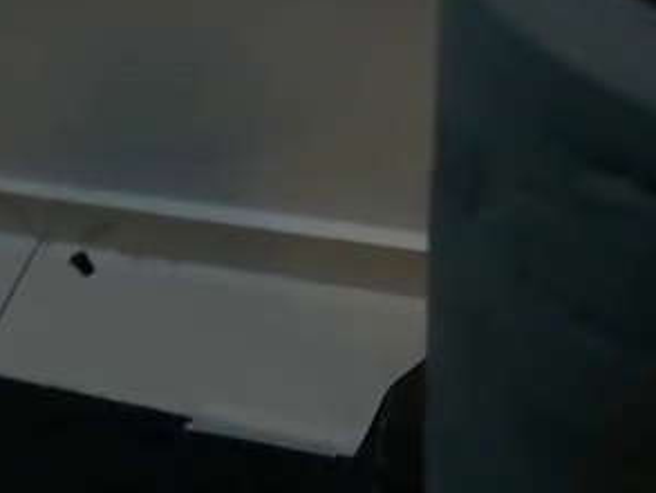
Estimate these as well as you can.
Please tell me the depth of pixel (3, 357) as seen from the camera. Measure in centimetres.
about 84.2 cm
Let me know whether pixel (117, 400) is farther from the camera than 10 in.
yes
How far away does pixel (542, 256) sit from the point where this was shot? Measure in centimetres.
about 5.2 cm
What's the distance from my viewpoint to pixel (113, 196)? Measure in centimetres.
about 80.5 cm
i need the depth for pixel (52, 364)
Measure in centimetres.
about 82.5 cm
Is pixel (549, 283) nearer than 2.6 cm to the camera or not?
no
